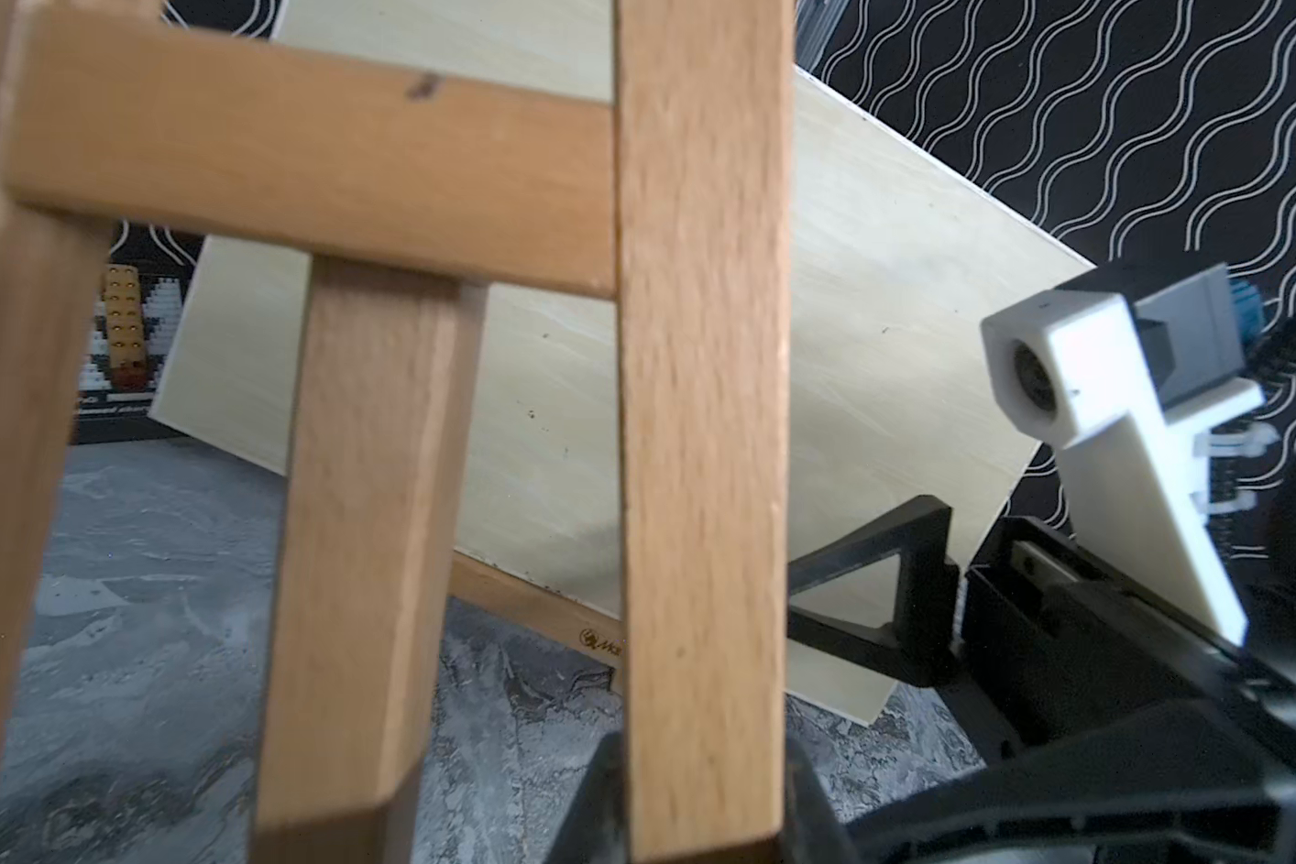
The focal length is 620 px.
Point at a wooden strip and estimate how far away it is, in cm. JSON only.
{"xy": [190, 129], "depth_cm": 7.0}
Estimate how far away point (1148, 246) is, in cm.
58.1
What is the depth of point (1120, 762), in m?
0.13
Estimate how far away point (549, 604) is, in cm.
34.8
